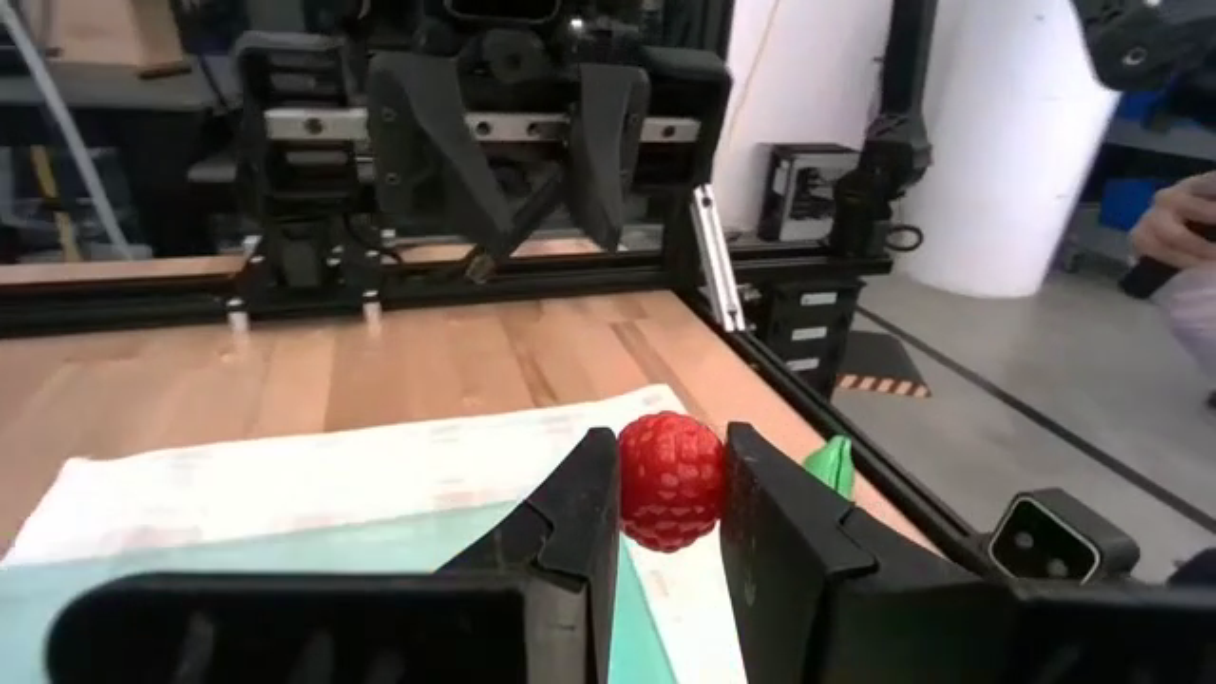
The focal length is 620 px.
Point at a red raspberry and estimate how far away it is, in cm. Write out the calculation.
Position in the image: (669, 481)
Opposite edges: (670, 411), (675, 551)
Apparent span = √((675 − 670)² + (551 − 411)²) = 140 px
Actual span ≈ 2.2 cm
Depth = focal length × actual span ÷ apparent span = 620 × 2.2 ÷ 140 = 9.7 cm
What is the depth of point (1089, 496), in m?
1.781
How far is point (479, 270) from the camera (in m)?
0.580
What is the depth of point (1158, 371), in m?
2.557
